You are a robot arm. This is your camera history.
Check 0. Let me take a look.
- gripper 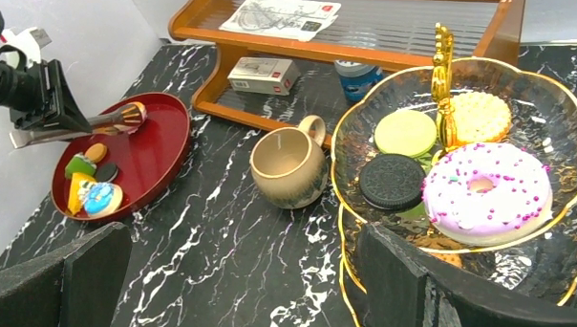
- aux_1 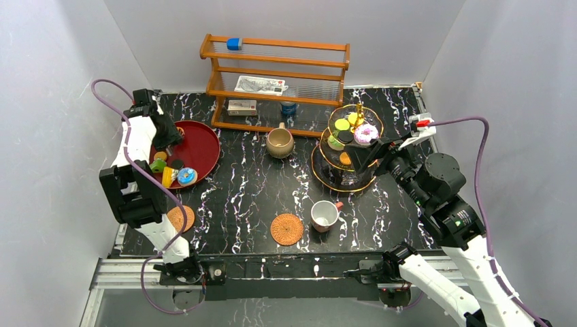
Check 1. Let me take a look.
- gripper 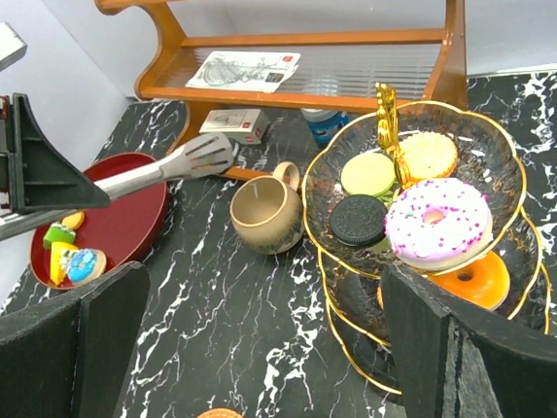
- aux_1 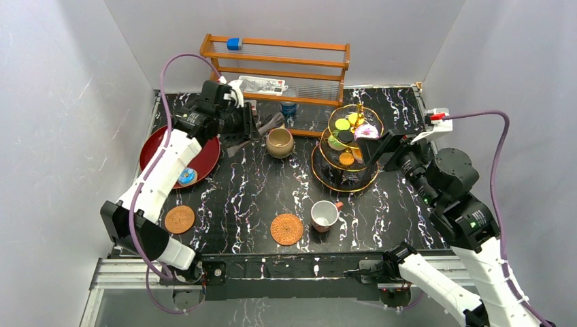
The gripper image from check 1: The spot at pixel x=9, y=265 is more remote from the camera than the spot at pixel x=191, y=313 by 20.9 cm.
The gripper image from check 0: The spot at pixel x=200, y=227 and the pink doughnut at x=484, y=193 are 46.3 cm apart.
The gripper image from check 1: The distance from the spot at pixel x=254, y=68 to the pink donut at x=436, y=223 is 44.2 cm.
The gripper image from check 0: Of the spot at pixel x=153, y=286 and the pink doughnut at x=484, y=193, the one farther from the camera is the spot at pixel x=153, y=286.
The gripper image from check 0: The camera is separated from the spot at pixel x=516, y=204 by 22.8 cm.
